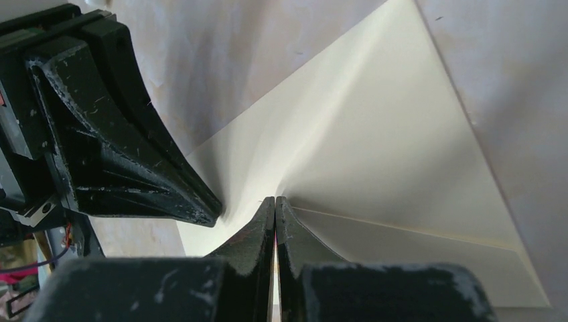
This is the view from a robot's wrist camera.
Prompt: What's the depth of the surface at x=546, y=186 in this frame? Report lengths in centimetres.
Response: Approximately 8.2 centimetres.

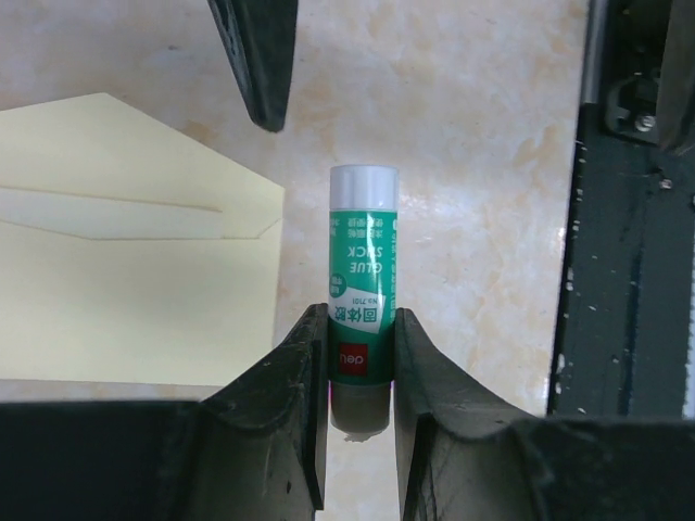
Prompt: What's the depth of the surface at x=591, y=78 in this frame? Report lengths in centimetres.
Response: Approximately 37.3 centimetres.

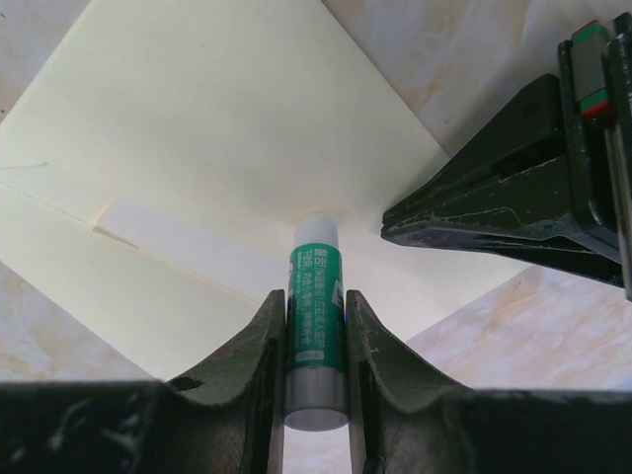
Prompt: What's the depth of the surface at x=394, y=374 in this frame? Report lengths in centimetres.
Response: Approximately 7.7 centimetres.

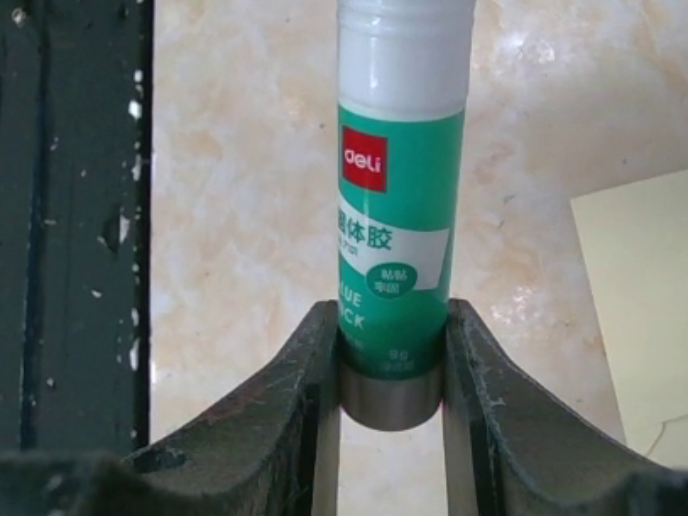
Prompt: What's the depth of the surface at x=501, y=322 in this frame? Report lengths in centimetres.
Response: Approximately 29.8 centimetres.

